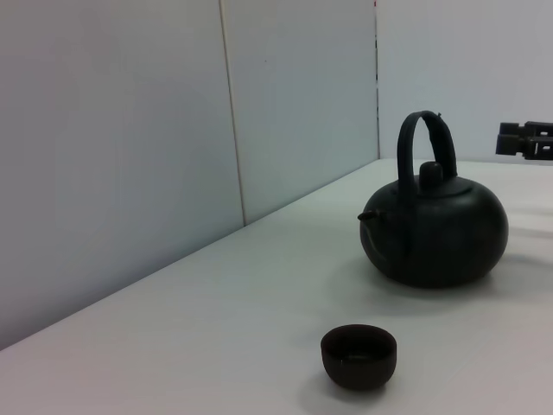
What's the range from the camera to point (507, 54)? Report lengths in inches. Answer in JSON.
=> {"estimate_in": 32.8}
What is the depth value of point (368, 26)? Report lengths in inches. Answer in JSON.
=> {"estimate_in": 35.8}
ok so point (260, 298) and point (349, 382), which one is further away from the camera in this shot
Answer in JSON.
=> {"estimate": "point (260, 298)"}
